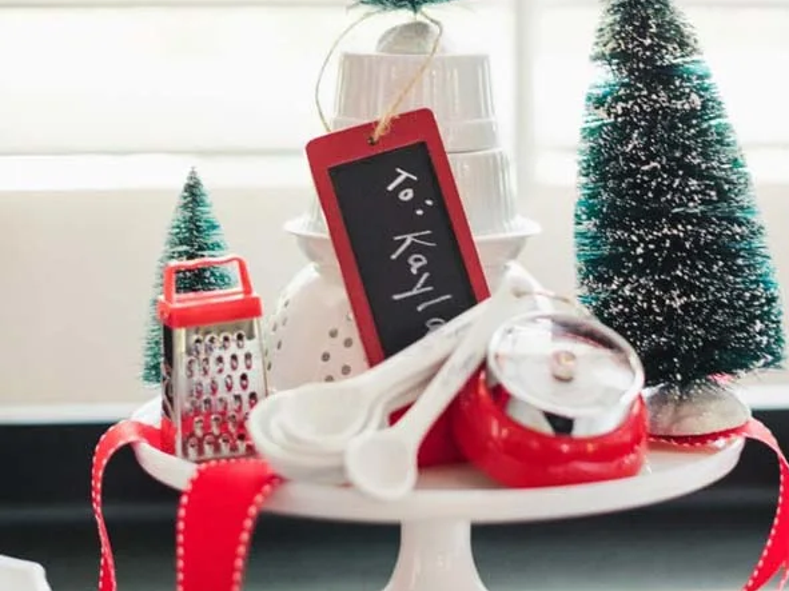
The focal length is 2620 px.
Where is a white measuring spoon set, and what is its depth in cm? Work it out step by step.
Location: (367, 402)
Edge pixels: (279, 471), (533, 306)
Size in pixels = √((533 - 279)² + (471 - 306)²) = 303 px
Real size ≈ 11.8 cm
Distance from the camera = focal length · real size / size in pixels = 2620 · 11.8 / 303 = 102.0 cm
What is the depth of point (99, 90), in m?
1.472
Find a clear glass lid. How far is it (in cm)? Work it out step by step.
Location: (565, 363)
Edge pixels: (490, 347), (642, 382)
Size in pixels = √((642 - 490)² + (382 - 347)²) = 156 px
Real size ≈ 6.2 cm
Distance from the camera = focal length · real size / size in pixels = 2620 · 6.2 / 156 = 104.1 cm
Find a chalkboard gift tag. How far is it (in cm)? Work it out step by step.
Location: (397, 230)
Edge pixels: (373, 123), (421, 336)
Size in pixels = √((421 - 373)² + (336 - 123)²) = 218 px
Real size ≈ 8.9 cm
Distance from the camera = focal length · real size / size in pixels = 2620 · 8.9 / 218 = 107.0 cm
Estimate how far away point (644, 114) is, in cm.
112.9
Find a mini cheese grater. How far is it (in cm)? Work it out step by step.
Location: (210, 363)
Edge pixels: (210, 259), (210, 459)
Size in pixels = 459 - 259 = 200 px
Real size ≈ 8.2 cm
Distance from the camera = focal length · real size / size in pixels = 2620 · 8.2 / 200 = 107.4 cm
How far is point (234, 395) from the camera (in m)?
1.078
